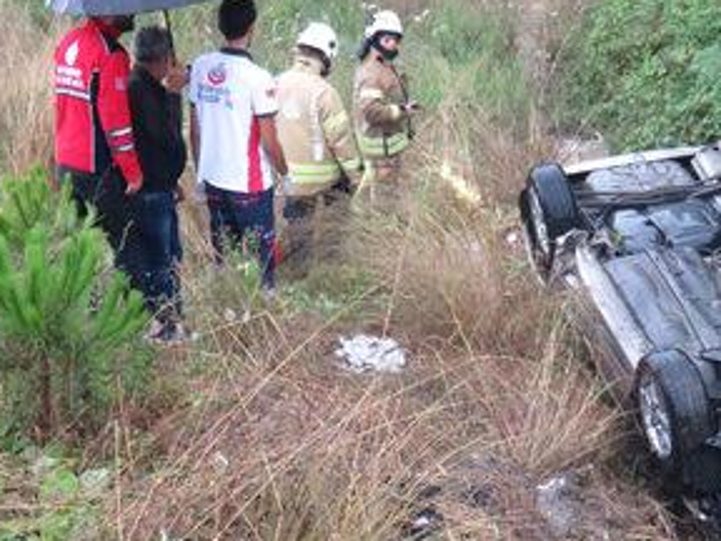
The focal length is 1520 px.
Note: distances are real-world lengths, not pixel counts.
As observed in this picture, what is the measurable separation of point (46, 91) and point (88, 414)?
459cm

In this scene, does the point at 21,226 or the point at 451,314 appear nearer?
the point at 21,226

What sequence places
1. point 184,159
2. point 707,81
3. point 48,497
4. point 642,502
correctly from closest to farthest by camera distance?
1. point 48,497
2. point 642,502
3. point 184,159
4. point 707,81

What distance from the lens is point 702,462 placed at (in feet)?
18.2

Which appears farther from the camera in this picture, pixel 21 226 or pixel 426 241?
pixel 426 241

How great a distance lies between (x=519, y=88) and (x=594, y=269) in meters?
4.60

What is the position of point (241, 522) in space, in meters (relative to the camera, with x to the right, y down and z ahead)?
(-0.36, 0.77, 4.76)

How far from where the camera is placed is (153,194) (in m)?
7.05

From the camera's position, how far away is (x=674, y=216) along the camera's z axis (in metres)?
7.27

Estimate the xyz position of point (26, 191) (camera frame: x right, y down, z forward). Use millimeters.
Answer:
(-1204, -288, 5686)

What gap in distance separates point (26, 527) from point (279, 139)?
3.40 metres

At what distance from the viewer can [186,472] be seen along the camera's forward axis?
16.5ft

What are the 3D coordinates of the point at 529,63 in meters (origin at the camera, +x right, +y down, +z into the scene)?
(1.40, -1.72, 12.58)

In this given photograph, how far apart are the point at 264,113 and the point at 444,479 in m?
2.55

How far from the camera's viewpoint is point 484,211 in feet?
27.1

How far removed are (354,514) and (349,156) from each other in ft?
12.1

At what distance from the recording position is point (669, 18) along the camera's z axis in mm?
11677

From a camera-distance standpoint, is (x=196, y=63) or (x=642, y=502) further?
(x=196, y=63)

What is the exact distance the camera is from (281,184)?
333 inches

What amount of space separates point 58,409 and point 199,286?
1525 millimetres

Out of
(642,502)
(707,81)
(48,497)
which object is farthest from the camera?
(707,81)

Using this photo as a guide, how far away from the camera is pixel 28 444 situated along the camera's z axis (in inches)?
213

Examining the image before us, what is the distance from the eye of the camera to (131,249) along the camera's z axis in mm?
7132
